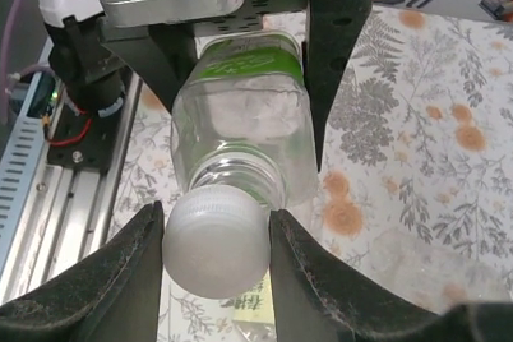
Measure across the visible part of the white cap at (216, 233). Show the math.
Real span ≈ 3.4 cm
Edges: (216, 184), (216, 299)
Span in pixels = 299 - 184 = 115 px
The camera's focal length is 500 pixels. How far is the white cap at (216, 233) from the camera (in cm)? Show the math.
Distance = focal length * real span / span in pixels = 500 * 3.4 / 115 = 14.8 cm
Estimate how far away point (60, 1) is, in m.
0.456
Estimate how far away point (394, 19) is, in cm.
75.5
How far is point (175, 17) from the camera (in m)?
0.145
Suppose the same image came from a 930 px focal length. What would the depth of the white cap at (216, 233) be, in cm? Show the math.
Distance = focal length * real span / span in pixels = 930 * 3.4 / 115 = 27.5 cm
